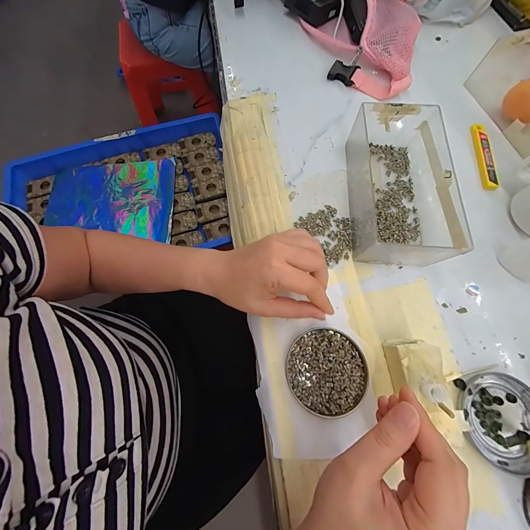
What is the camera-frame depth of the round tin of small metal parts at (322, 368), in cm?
26.4
